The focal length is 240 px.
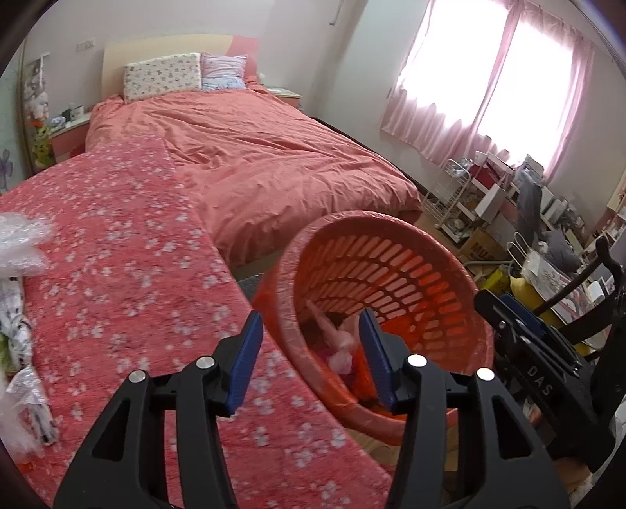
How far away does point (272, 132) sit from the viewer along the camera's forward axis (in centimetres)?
113.7

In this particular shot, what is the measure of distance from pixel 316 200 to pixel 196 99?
1.428 meters

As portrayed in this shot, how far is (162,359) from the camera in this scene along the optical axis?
12.9 cm

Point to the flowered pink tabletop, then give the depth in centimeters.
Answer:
[117, 274], 15.5 centimeters

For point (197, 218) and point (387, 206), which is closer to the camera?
point (197, 218)

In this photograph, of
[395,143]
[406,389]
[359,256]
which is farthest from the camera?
[395,143]

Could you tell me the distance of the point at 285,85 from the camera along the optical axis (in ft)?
7.584

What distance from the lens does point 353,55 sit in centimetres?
215.6

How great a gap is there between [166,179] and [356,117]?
284.2 centimetres

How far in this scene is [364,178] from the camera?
0.944 metres

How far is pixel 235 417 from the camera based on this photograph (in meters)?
0.120

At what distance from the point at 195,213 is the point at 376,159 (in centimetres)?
115.6

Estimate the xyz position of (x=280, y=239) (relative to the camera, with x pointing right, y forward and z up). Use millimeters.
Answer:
(-89, 683, 48)

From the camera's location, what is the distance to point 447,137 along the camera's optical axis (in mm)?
1799

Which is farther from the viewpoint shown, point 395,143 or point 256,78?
point 395,143

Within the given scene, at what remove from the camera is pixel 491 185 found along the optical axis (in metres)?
1.399

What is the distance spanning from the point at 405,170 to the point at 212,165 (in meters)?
2.178

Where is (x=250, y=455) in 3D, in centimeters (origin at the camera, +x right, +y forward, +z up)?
(-3.7, 10.5, -12.0)
